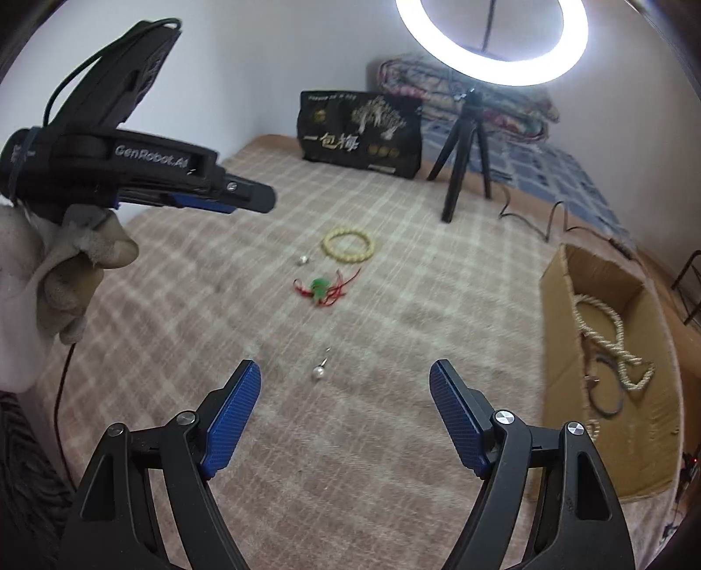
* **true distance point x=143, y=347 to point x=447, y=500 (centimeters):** 29
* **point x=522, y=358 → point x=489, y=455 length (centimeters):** 19
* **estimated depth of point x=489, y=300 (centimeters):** 25
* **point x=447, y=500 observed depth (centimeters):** 13
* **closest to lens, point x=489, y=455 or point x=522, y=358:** point x=489, y=455
